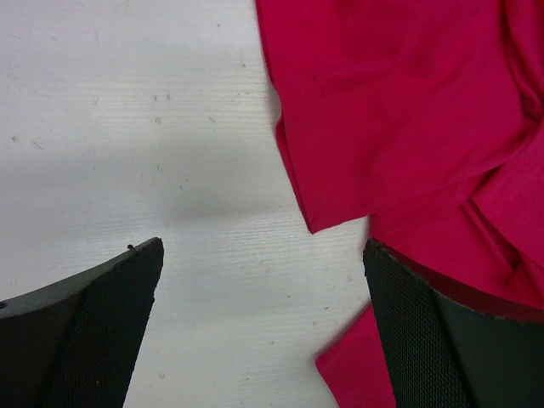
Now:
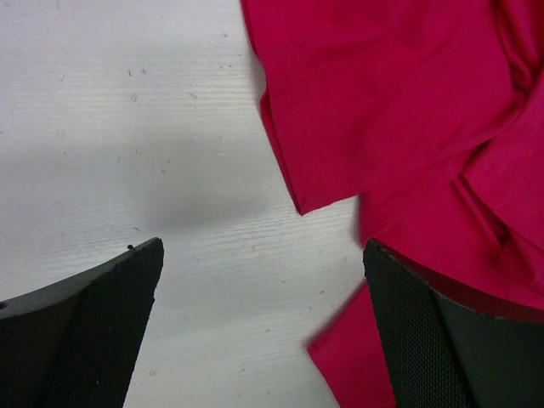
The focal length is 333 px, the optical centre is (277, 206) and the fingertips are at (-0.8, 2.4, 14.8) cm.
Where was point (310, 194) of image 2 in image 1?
[321, 213]
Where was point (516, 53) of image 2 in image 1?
[526, 83]
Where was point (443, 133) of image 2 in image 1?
[452, 159]
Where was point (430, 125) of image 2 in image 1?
[439, 151]
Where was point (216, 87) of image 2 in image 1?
[233, 112]
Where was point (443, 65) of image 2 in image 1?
[453, 95]
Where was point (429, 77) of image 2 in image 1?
[439, 106]
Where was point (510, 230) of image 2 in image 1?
[521, 255]
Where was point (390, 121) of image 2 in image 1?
[400, 147]
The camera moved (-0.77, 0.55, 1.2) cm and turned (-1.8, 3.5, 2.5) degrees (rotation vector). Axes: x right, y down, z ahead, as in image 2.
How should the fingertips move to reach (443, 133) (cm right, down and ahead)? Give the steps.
In image 1: (452, 159)
Lens distortion: small
With the camera's turn undone = (452, 159) rotated by (1.8, -3.5, -2.5) degrees = (425, 143)
Shift in x = 425 − 443 = -18 px
Pixels from centre = 425 − 277 = 148 px
Depth = (focal length × move right − pixels from centre × move ahead) / shift = (333 × (-0.77) − 148 × 1.2) / (-18) = (-256.41 − 177.6) / (-18) = -434.01 / (-18) = 24.1 cm
Right of the camera = (x − centre x) × depth / focal length = (443 − 277) × 24.1 / 333 = 12.0 cm
Down from the camera = (y − centre y) × depth / focal length = (133 − 206) × 24.1 / 333 = -5.3 cm
Offset = (right, down, depth) − fingertips = (12.0, -5.3, 24.1) − (-0.8, 2.4, 14.8) = (12.8, -7.7, 9.3) cm
Is that point where the fingertips would close? no
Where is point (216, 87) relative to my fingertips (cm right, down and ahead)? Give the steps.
In image 1: (233, 112)
Lens distortion: small, but the point shifts too little to triangulate reliably
Depth by eye ≈ 20.2 cm
Right of the camera = (x − centre x) × depth / focal length = (216 − 277) × 20.2 / 333 = -3.7 cm
Down from the camera = (y − centre y) × depth / focal length = (87 − 206) × 20.2 / 333 = -7.2 cm
Offset = (right, down, depth) − fingertips = (-3.7, -7.2, 20.2) − (-0.8, 2.4, 14.8) = (-2.9, -9.6, 5.4) cm
Is that point where the fingertips would close? no
